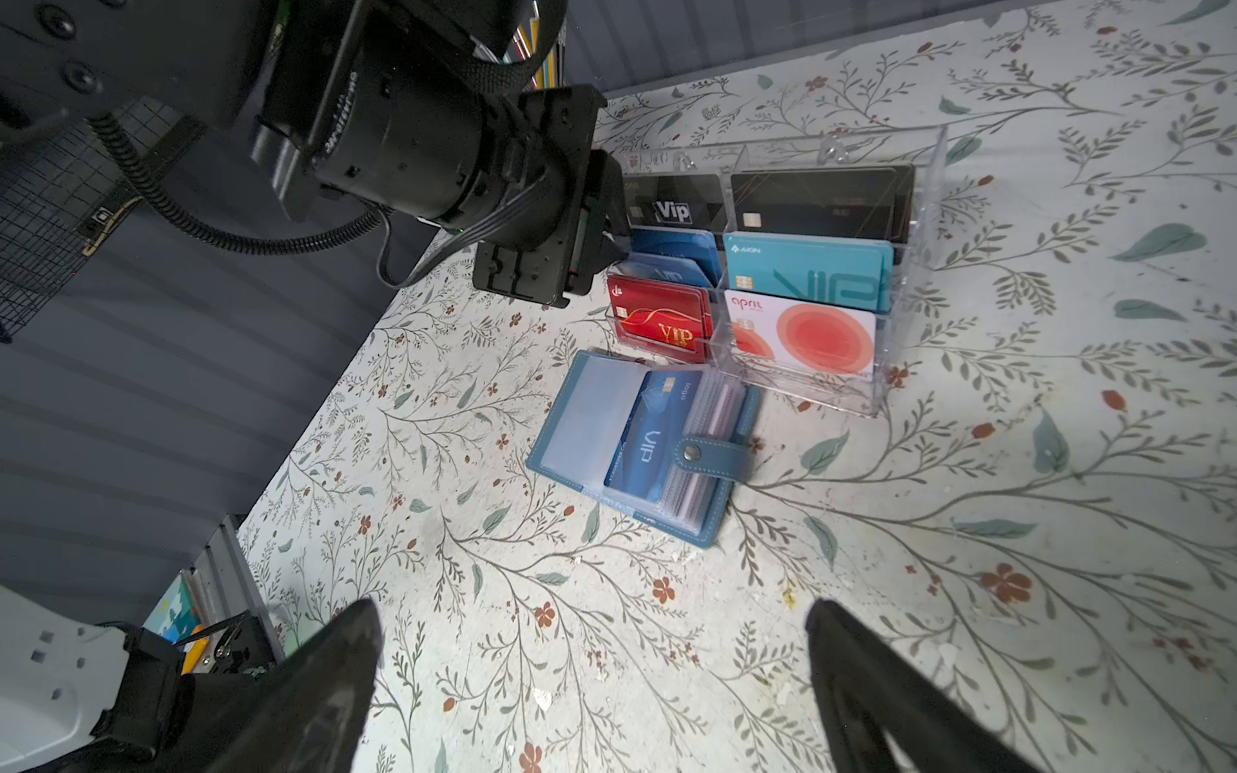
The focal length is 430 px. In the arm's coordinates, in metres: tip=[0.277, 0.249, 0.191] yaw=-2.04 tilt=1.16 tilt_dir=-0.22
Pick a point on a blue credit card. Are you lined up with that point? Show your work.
Blue credit card: pixel (642, 462)
Going straight down, the gripper lands at: (761, 673)
Offset right in the picture ~ -0.046 m
Offset up in the picture ~ 0.109 m
Picture right, in the arm's axes = (cos(yaw), sin(yaw)) = (cos(-2.04), sin(-2.04)) = (-0.452, -0.892)
Picture up, in the arm's axes = (-sin(yaw), cos(yaw)) = (0.892, -0.452)
Move = offset right * picture right + offset up * picture up = -0.046 * (-0.452, -0.892) + 0.109 * (0.892, -0.452) = (0.118, -0.008) m
Target = tip + move = (0.277, 0.249) + (0.118, -0.008) = (0.395, 0.241) m
Length of the move = sqrt(0.118**2 + (-0.008)**2) = 0.118 m
Lined up (within 0.02 m)? 0.118 >= 0.02, so no
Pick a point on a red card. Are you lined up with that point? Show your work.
Red card: pixel (659, 310)
Going straight down, the gripper lands at: (761, 673)
Offset right in the picture ~ -0.017 m
Offset up in the picture ~ 0.208 m
Picture right, in the arm's axes = (cos(yaw), sin(yaw)) = (cos(-2.04), sin(-2.04)) = (-0.452, -0.892)
Picture up, in the arm's axes = (-sin(yaw), cos(yaw)) = (0.892, -0.452)
Move = offset right * picture right + offset up * picture up = -0.017 * (-0.452, -0.892) + 0.208 * (0.892, -0.452) = (0.193, -0.079) m
Target = tip + move = (0.277, 0.249) + (0.193, -0.079) = (0.470, 0.170) m
Length of the move = sqrt(0.193**2 + (-0.079)**2) = 0.209 m
Lined up (within 0.02 m)? 0.209 >= 0.02, so no
